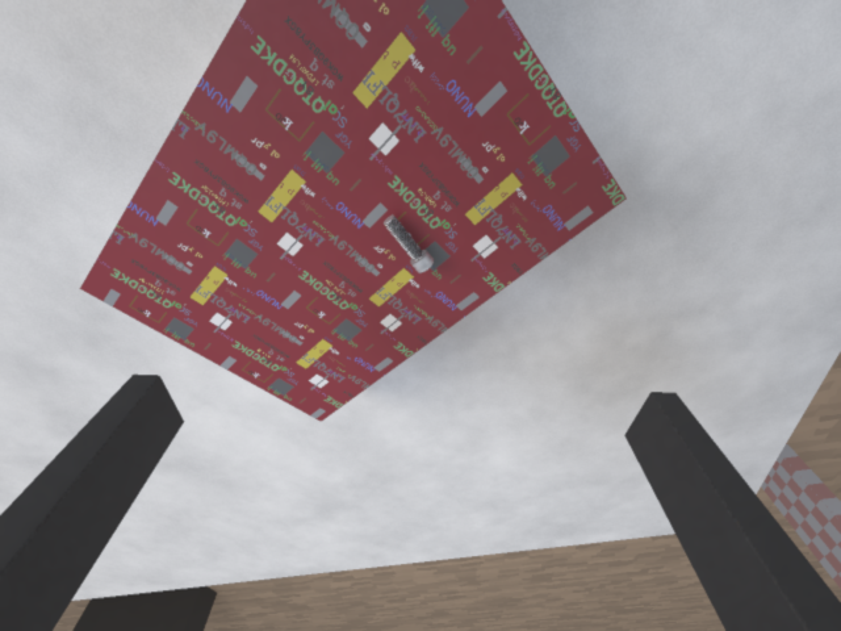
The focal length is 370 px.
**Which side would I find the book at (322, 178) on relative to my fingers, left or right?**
Left

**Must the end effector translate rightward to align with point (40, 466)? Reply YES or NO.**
NO

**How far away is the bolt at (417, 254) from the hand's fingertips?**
2.6 inches

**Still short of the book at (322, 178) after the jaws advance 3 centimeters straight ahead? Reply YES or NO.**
YES

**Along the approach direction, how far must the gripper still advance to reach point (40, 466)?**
3.9 inches

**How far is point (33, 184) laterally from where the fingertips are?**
Left: 6.4 inches

